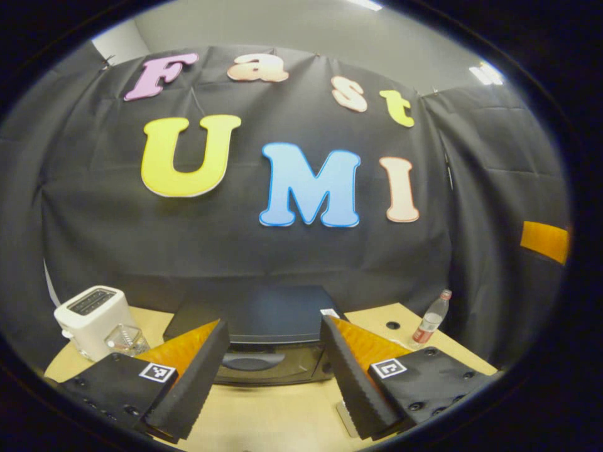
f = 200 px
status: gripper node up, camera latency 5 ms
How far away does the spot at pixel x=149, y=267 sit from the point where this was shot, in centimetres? 50.7 cm from the camera.
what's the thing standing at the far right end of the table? A plastic bottle
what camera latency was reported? 5 ms
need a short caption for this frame Gripper facing a table below colorful letters
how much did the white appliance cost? Can't tell from the photo
